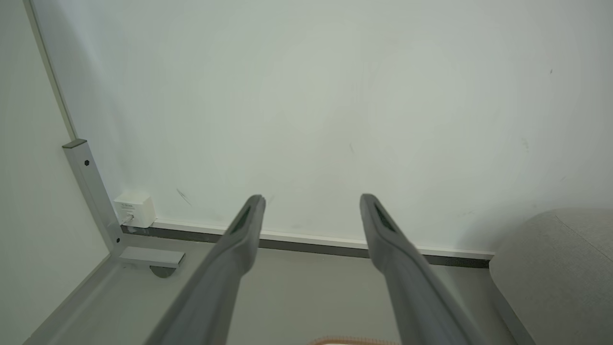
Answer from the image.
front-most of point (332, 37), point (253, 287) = point (332, 37)
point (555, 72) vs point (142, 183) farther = point (142, 183)
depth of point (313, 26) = 47 centimeters
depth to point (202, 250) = 73 centimeters
